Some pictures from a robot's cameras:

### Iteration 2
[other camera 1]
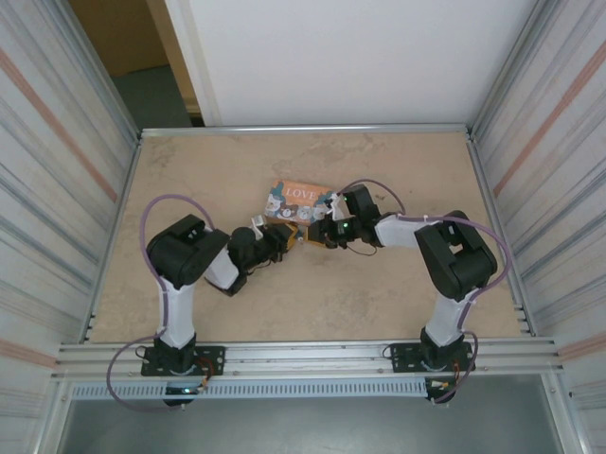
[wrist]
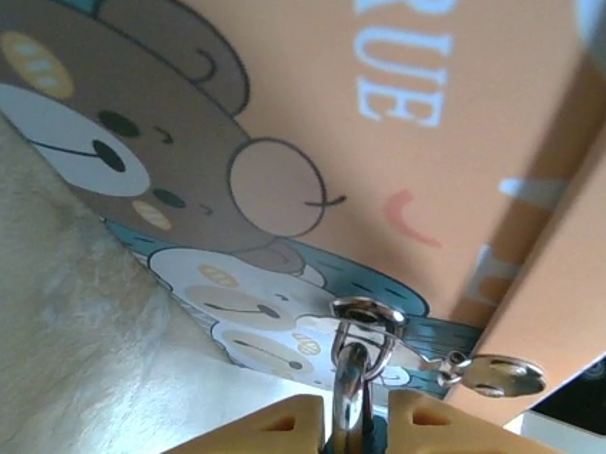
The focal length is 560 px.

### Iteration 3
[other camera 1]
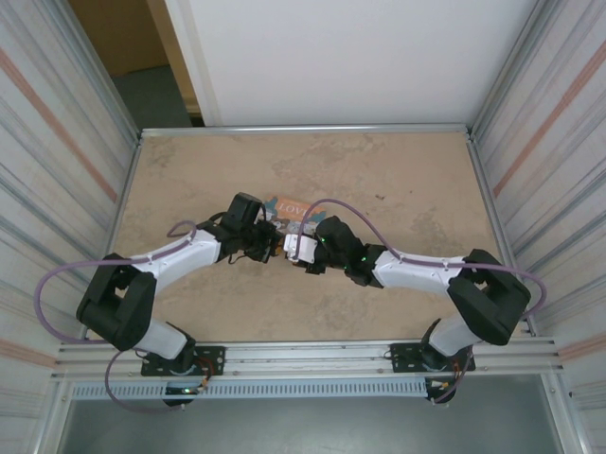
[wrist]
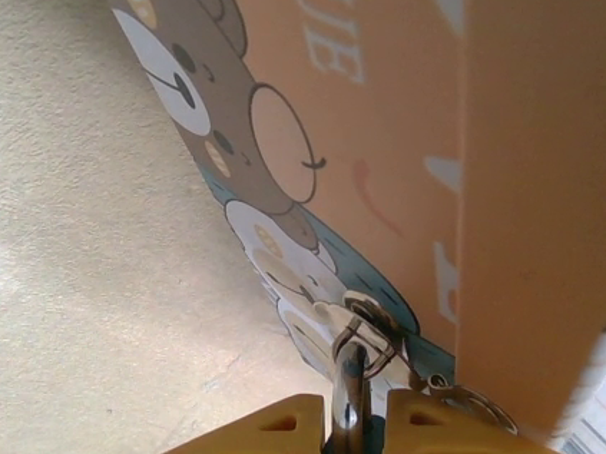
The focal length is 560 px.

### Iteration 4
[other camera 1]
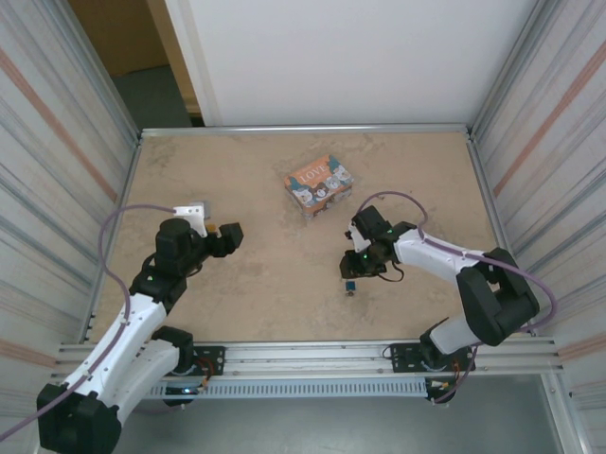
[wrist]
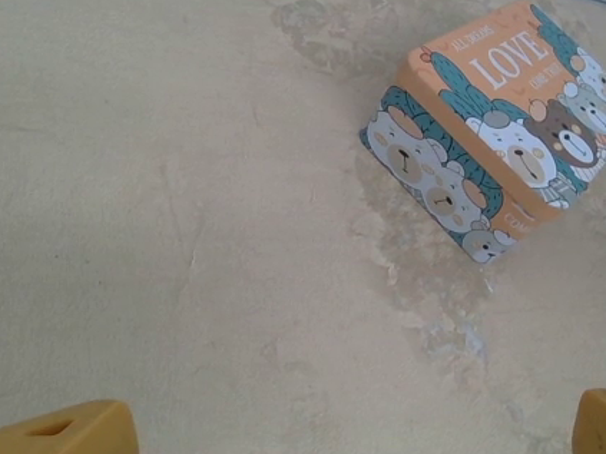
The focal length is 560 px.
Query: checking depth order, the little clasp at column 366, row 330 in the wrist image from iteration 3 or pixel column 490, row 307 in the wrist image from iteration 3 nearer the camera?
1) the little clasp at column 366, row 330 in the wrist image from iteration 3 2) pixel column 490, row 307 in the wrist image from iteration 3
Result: 2) pixel column 490, row 307 in the wrist image from iteration 3
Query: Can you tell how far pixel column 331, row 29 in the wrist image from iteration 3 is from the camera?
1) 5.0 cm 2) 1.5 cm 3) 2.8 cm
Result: 1) 5.0 cm
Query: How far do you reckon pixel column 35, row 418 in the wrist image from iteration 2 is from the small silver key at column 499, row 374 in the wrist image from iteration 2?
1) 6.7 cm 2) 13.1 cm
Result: 1) 6.7 cm
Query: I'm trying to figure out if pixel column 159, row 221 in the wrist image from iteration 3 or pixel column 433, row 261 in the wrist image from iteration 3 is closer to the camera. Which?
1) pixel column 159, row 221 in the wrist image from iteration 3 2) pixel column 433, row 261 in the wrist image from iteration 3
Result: 2) pixel column 433, row 261 in the wrist image from iteration 3
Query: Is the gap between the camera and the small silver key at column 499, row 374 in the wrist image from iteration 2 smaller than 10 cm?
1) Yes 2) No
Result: 1) Yes
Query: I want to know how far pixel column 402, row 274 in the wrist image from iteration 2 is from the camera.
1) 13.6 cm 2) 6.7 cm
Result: 2) 6.7 cm
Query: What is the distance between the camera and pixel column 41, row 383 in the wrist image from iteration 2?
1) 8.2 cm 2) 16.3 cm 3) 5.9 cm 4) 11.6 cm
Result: 1) 8.2 cm
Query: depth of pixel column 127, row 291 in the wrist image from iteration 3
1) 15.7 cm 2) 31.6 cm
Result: 1) 15.7 cm
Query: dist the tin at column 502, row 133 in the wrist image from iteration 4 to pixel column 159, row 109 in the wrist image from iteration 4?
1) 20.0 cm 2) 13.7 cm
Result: 1) 20.0 cm
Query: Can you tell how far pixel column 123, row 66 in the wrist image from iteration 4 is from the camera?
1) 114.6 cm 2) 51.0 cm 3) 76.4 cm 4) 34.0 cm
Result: 4) 34.0 cm
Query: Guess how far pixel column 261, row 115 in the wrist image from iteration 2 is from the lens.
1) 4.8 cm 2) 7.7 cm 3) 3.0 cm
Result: 1) 4.8 cm
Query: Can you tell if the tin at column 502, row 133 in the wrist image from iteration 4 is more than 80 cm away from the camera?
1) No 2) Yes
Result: 1) No
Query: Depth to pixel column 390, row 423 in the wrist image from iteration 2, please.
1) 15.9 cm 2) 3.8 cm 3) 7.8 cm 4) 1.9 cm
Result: 3) 7.8 cm
